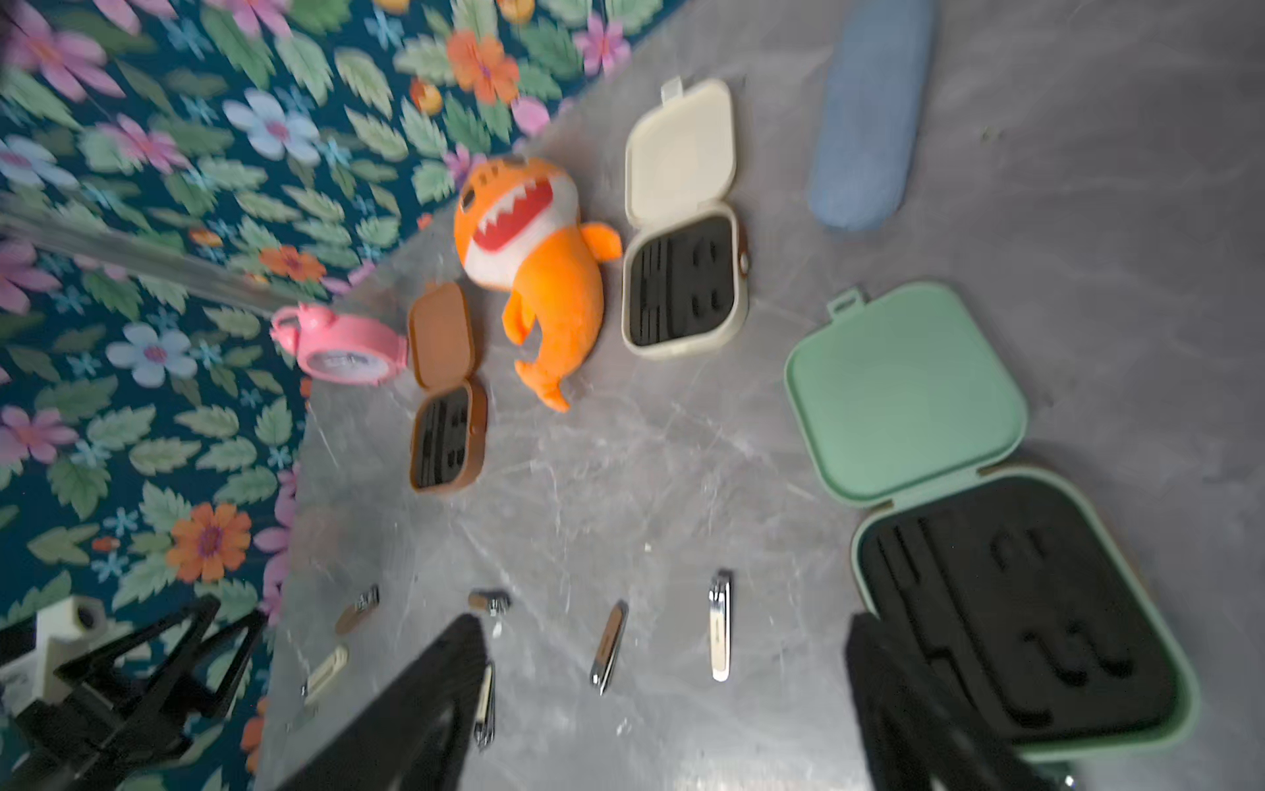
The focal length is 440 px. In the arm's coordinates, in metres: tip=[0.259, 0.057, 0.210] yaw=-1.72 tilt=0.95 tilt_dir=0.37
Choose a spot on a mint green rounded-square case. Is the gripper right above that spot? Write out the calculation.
Mint green rounded-square case: pixel (906, 399)
Going straight down, the gripper lands at: (844, 588)
Offset right in the image ≈ 0.047 m
Offset up in the image ≈ 0.094 m
Image right, in the arm's axes = (cos(yaw), sin(yaw)) = (cos(-1.72), sin(-1.72)) = (-0.149, -0.989)
Image up, in the arm's axes = (-sin(yaw), cos(yaw)) = (0.989, -0.149)
Move = offset right × image right + offset up × image up = 0.047 × (-0.149, -0.989) + 0.094 × (0.989, -0.149) = (0.086, -0.060) m
Target = tip + move = (0.259, 0.057) + (0.086, -0.060) = (0.345, -0.003) m
Length of the move = √(0.086² + (-0.060)²) = 0.105 m
Lined up (within 0.02 m)? 0.105 ≥ 0.02, so no
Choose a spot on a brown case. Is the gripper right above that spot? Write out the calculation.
Brown case: pixel (450, 426)
Going straight down, the gripper lands at: (844, 588)
Offset right in the image ≈ -0.377 m
Offset up in the image ≈ 0.133 m
Image right, in the arm's axes = (cos(yaw), sin(yaw)) = (cos(-1.72), sin(-1.72)) = (-0.149, -0.989)
Image up, in the arm's axes = (-sin(yaw), cos(yaw)) = (0.989, -0.149)
Move = offset right × image right + offset up × image up = -0.377 × (-0.149, -0.989) + 0.133 × (0.989, -0.149) = (0.188, 0.353) m
Target = tip + move = (0.259, 0.057) + (0.188, 0.353) = (0.447, 0.410) m
Length of the move = √(0.188² + 0.353²) = 0.400 m
Lined up (within 0.02 m)? 0.400 ≥ 0.02, so no
